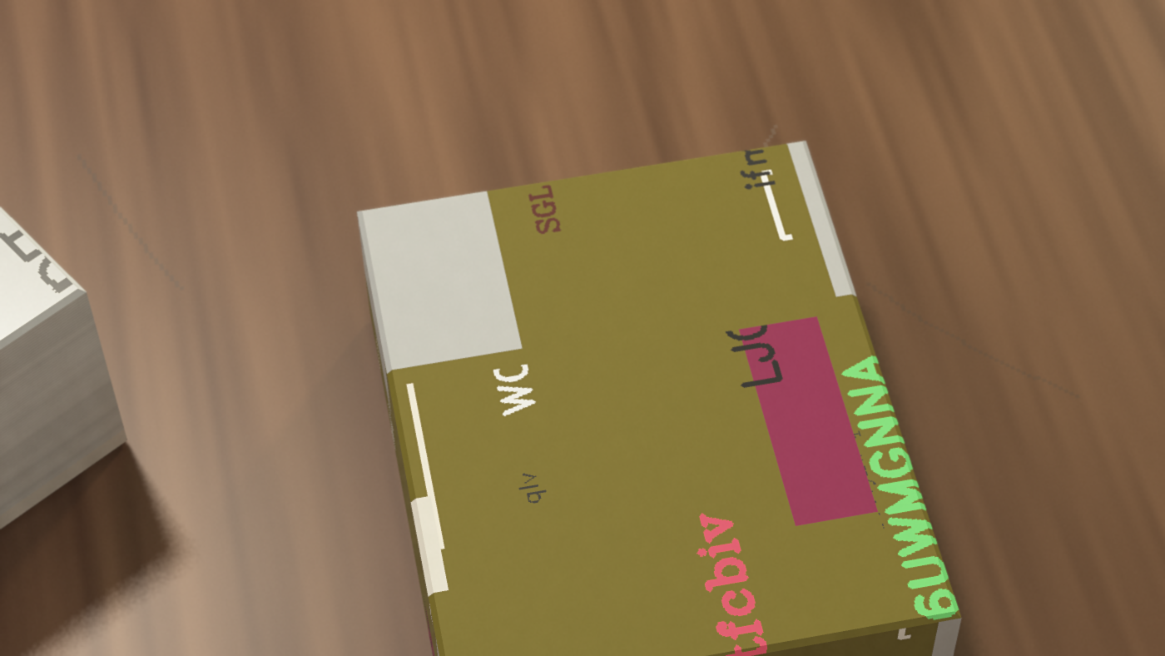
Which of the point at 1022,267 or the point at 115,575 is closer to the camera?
the point at 115,575

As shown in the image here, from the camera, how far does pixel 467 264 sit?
0.39m

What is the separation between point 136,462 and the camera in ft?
1.31

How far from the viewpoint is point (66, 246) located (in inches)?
16.76

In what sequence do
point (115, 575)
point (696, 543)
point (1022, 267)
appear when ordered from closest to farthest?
point (696, 543) → point (115, 575) → point (1022, 267)

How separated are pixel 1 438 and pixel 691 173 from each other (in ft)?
0.37

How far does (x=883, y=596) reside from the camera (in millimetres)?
352

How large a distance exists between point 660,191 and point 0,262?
0.329ft

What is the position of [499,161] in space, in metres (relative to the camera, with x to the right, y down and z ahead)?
(-0.014, -0.028, 0.436)

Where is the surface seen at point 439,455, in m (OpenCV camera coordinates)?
(-0.021, 0.018, 0.366)

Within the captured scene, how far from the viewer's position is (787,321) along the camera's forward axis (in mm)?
380

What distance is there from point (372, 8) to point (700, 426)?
4.97 inches

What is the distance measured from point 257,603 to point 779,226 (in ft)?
0.32

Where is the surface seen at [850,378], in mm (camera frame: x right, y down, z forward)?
(39, 7, 373)

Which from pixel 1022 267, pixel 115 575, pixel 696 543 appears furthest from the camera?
pixel 1022 267

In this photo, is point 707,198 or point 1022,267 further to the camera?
point 1022,267

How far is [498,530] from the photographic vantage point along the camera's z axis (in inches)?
14.12

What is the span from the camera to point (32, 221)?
0.43m

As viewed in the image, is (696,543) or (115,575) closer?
(696,543)

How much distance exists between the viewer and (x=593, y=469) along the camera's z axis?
1.196 feet

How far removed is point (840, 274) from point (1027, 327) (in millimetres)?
45

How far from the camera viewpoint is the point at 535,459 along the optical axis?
1.199 feet

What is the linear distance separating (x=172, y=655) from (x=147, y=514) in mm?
26
